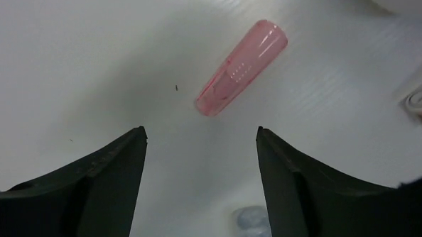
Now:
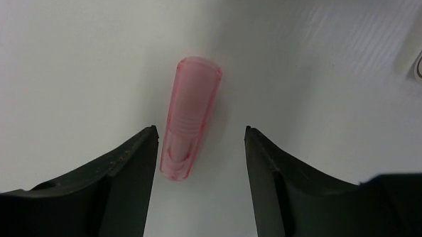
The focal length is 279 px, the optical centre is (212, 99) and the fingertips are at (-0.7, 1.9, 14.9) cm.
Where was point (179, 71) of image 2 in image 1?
[257, 27]
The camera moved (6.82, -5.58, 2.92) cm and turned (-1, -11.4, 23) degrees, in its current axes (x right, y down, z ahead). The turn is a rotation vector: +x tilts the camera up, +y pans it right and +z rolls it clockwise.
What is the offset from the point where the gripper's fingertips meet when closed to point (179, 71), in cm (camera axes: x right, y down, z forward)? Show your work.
Same point in image 1: (257, 27)
Lens distortion: small
With the camera's turn undone = (257, 27) rotated by (1, 11.4, -23) degrees = (280, -5)
Disparity in x = 280 - 179 = 101 px
Pixels from centre = 280 - 212 = 68 px
Depth = (focal length * move right - pixels from centre * move ahead) / disparity = (279 * 6.82 - 68 * 2.92) / 101 = (1902.78 - 198.56) / 101 = 1704.22 / 101 = 16.9 cm
Right of the camera = (x - centre x) * depth / focal length = (179 - 212) * 16.9 / 279 = -2.0 cm
Down from the camera = (y - centre y) * depth / focal length = (71 - 99) * 16.9 / 279 = -1.7 cm
From the fingertips = (right, down, depth) - fingertips = (-2.0, -1.7, 16.9) - (-0.7, 1.9, 14.9) = (-1.3, -3.6, 2.0) cm
Would the fingertips close on that exact spot? no
